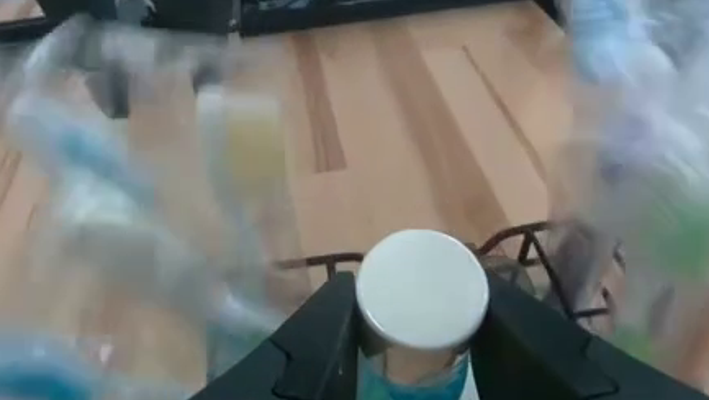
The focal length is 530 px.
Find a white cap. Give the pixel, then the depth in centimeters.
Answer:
(419,287), 9.0 centimeters

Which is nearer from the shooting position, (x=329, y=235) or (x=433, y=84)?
(x=329, y=235)

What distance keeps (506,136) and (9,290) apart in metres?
0.34

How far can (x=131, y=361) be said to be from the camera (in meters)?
0.28

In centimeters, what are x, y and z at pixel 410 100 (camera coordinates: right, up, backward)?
(4.5, 8.0, -42.6)

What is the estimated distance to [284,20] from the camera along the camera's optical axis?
515 millimetres

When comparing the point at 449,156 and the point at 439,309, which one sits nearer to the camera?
the point at 439,309

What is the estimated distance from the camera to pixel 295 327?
0.08 m

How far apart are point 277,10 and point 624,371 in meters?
0.50

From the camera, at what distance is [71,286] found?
1.047 ft

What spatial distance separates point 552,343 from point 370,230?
26.2 cm

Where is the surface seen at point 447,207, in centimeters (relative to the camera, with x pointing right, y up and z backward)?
(6.1, -0.5, -34.3)

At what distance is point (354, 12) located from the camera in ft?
1.71

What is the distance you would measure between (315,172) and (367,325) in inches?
11.48

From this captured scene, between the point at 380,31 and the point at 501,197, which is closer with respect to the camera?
the point at 501,197

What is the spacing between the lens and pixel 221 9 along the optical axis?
0.16m

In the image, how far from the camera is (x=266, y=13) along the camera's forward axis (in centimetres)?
51.2

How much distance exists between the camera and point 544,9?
52.0cm
